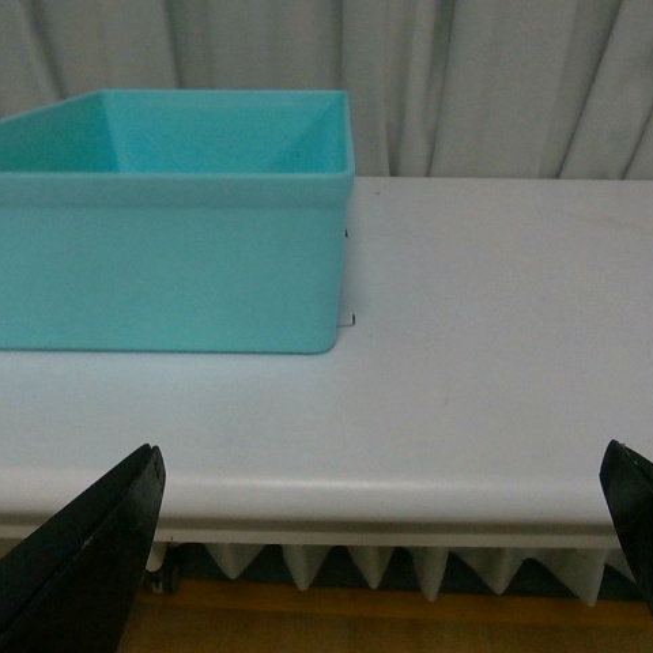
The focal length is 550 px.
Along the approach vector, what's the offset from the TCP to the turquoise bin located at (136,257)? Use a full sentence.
In the gripper's forward direction, the gap from the tips to the turquoise bin located at (136,257) measures 199 mm.
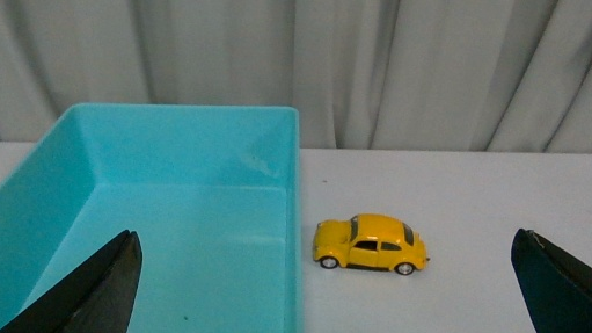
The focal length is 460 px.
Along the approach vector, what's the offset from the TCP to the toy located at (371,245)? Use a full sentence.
In the gripper's forward direction, the gap from the tips to the toy located at (371,245) measures 217 mm.
